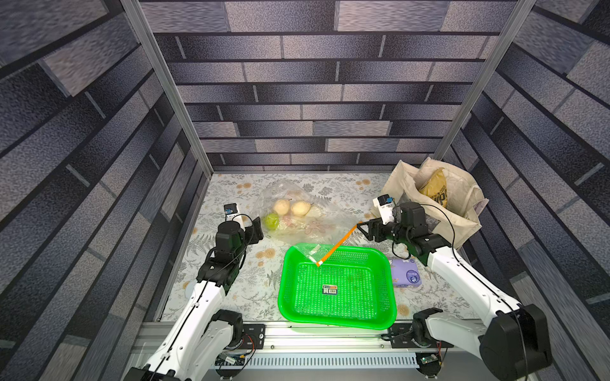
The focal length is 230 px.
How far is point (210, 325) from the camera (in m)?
0.626
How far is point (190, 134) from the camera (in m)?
1.050
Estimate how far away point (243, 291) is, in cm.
85.1
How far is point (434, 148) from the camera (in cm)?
116.0
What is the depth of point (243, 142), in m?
1.123
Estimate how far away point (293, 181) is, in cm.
119.9
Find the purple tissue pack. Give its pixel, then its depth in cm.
(406, 272), 82.8 cm
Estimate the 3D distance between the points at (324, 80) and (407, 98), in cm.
36.1
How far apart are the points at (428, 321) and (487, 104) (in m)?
0.807
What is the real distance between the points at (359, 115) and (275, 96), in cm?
37.3
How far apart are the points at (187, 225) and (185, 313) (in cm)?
68.1
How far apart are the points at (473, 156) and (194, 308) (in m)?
1.098
